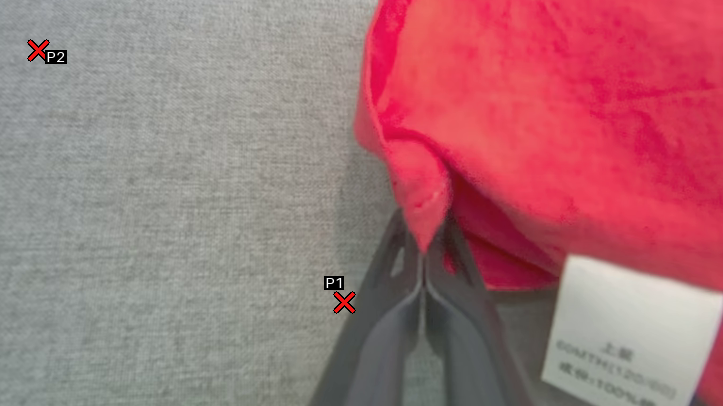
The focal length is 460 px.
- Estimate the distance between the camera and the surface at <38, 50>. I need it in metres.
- 0.141 m
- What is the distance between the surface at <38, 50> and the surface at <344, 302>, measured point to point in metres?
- 0.118 m
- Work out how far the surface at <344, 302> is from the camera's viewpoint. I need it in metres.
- 0.111 m
